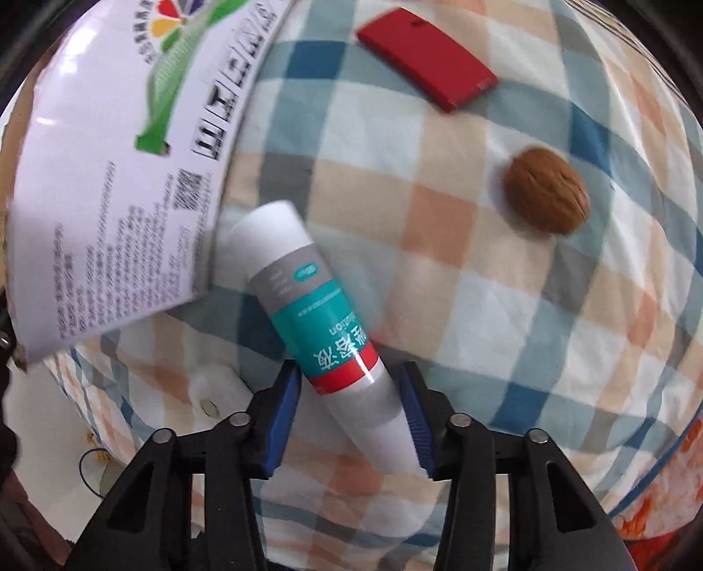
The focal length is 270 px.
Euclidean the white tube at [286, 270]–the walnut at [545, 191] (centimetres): 11.4
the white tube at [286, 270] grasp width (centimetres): 3.2
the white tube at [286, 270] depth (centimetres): 10.7
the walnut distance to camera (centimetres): 8.4
